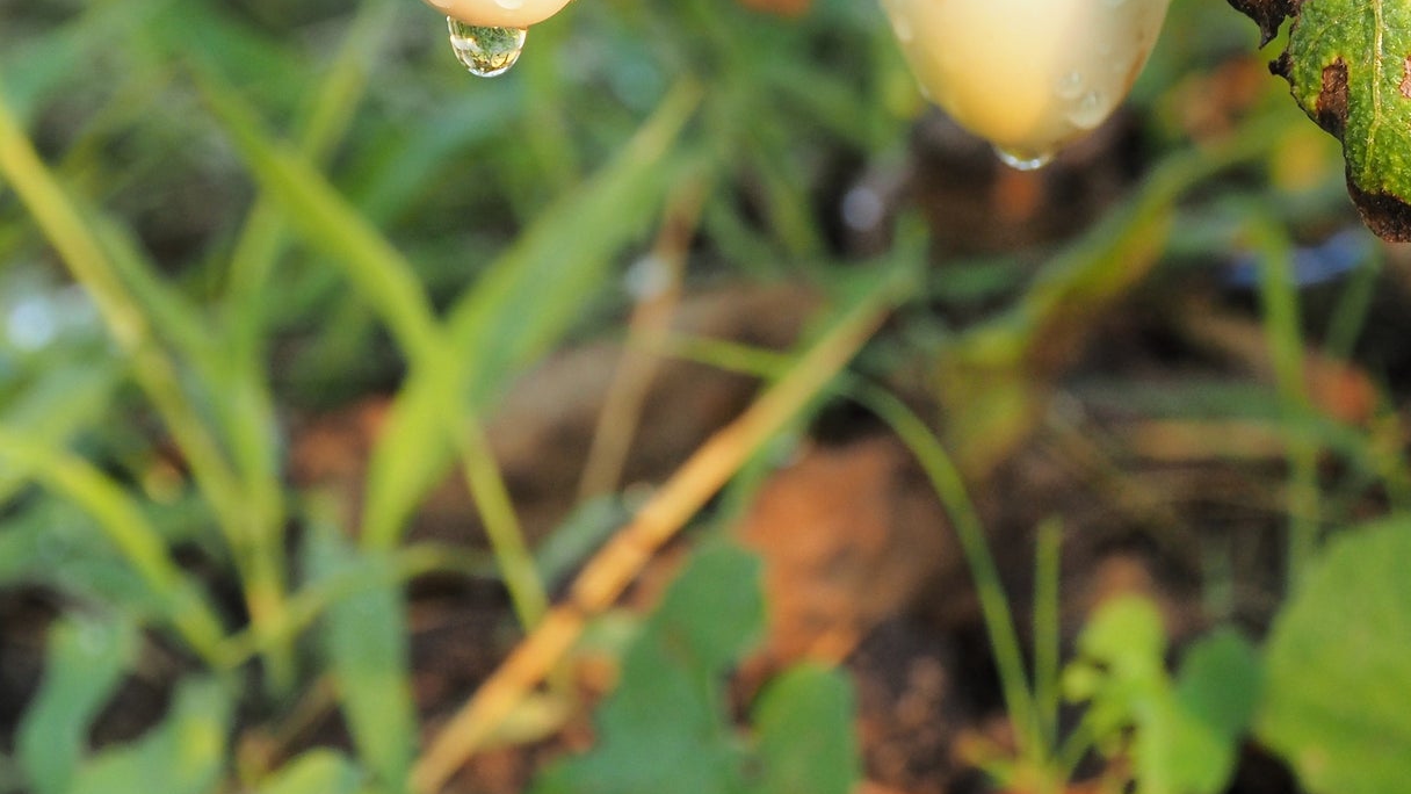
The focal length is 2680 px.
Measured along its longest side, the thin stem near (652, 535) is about one hundred thirty-three millimetres.
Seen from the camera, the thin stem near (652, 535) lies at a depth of five hundred four millimetres.
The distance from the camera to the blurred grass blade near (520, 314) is four hundred ninety-seven millimetres.
